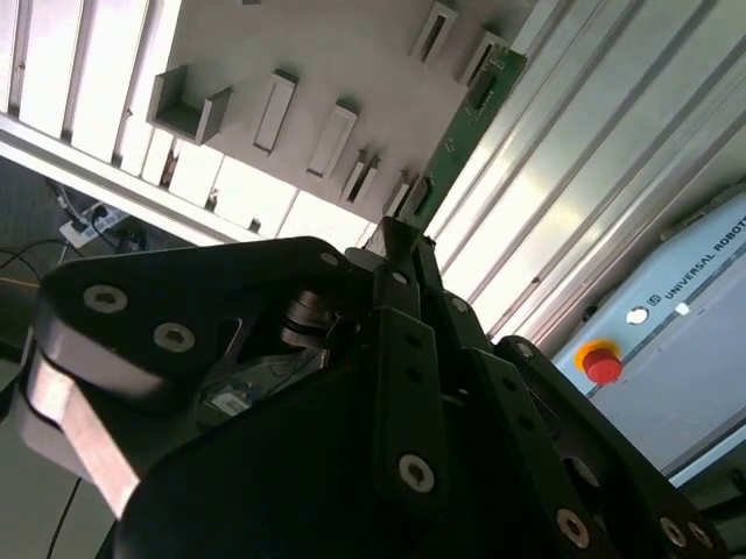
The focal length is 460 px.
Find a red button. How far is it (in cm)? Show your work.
Location: (602, 366)
Endpoints: (589, 351), (615, 381)
Apparent size = sqrt((615 - 589)^2 + (381 - 351)^2) = 40 px
Physical size: about 3.3 cm
Distance from the camera = focal length * physical size / apparent size = 460 * 3.3 / 40 = 38.0 cm
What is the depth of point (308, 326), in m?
0.111
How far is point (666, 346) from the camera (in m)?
0.396
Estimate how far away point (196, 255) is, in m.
0.092
